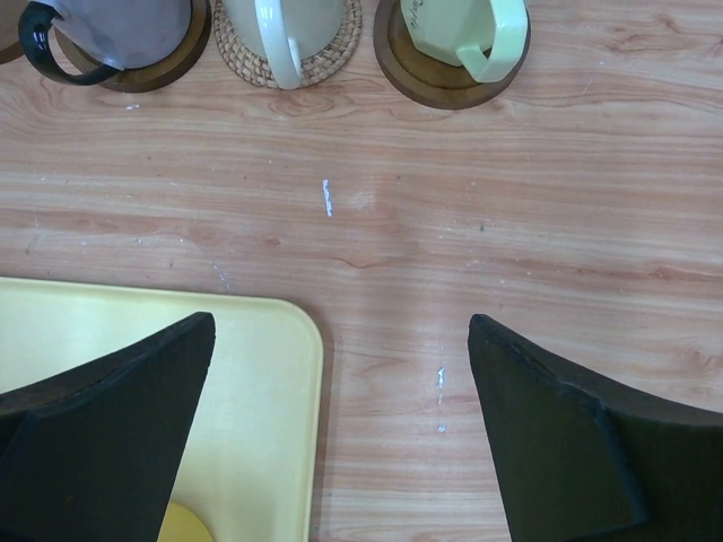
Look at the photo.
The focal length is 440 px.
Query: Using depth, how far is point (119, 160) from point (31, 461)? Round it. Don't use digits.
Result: Twenty-nine centimetres
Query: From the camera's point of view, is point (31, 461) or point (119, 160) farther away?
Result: Point (119, 160)
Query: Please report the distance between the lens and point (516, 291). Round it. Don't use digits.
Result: Twenty-nine centimetres
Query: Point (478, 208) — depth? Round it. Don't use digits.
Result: Thirty centimetres
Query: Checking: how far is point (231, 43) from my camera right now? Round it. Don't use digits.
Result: Thirty-one centimetres
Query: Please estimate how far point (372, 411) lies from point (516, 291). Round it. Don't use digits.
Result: Twelve centimetres
